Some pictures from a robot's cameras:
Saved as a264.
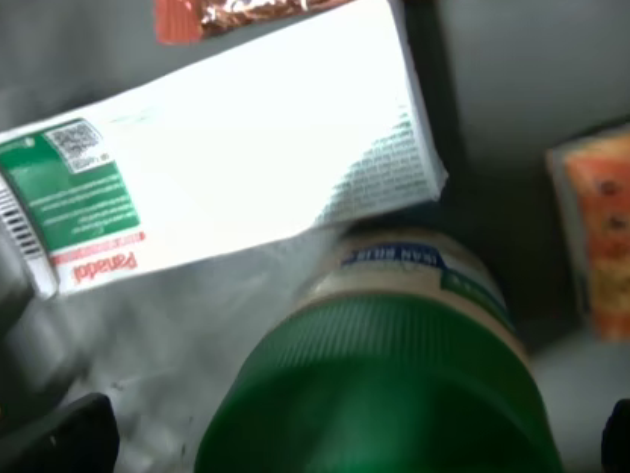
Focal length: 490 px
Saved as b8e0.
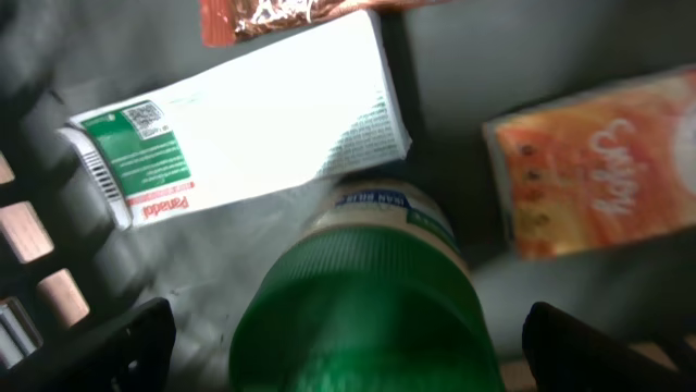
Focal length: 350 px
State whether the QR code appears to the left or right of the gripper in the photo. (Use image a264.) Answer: left
